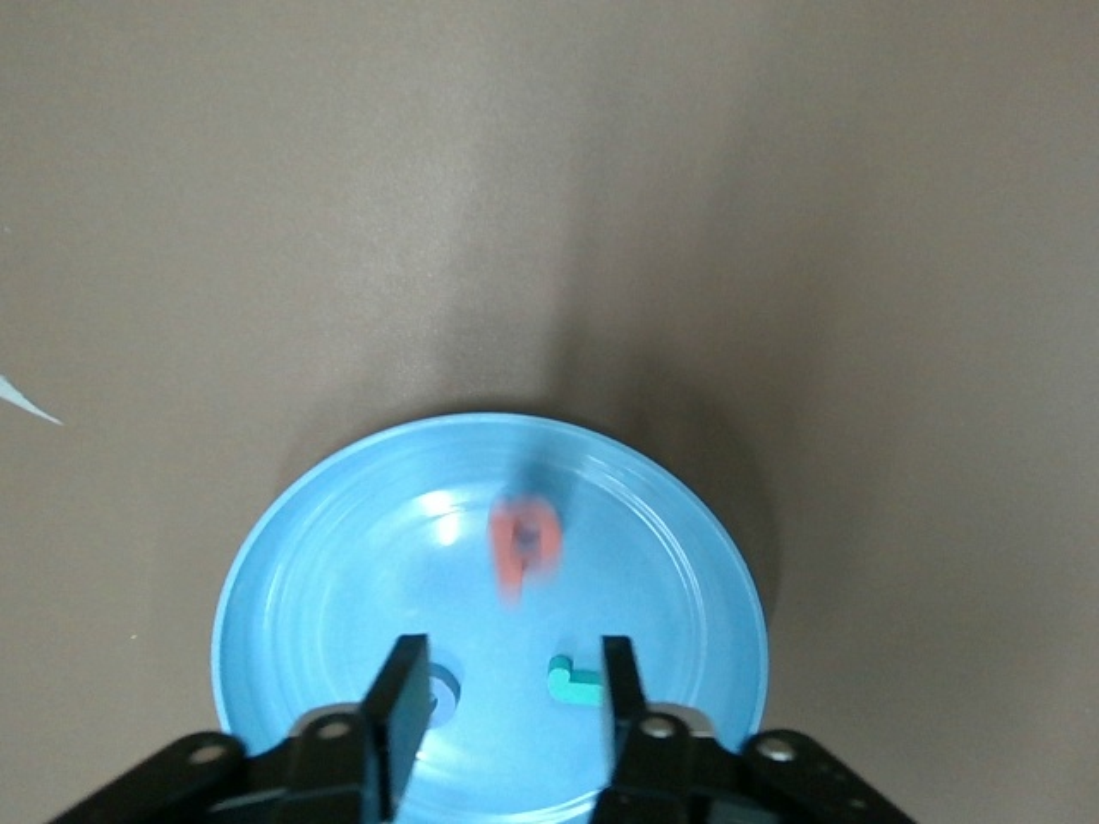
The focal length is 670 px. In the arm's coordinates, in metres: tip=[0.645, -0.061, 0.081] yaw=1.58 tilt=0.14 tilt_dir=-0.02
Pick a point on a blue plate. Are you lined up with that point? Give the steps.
Blue plate: at (311, 550)
Spot straight below the gripper: (526, 538)
Gap right in the image ≈ -0.077 m
Gap up in the image ≈ 0.001 m
Image right, in the arm's axes = (cos(yaw), sin(yaw)) = (cos(1.58), sin(1.58)) = (-0.009, 1.000)
Image up, in the arm's axes = (-sin(yaw), cos(yaw)) = (-1.000, -0.009)
Move = gap right · image right + gap up · image up = -0.077 · (-0.009, 1.000) + 0.001 · (-1.000, -0.009) = (0.000, -0.077) m
Target = tip + move = (0.645, -0.061) + (0.000, -0.077) = (0.645, -0.138) m
Distance to move = √(0.000² + (-0.077)²) = 0.077 m
Lined up (within 0.02 m)? 0.077 ≥ 0.02, so no
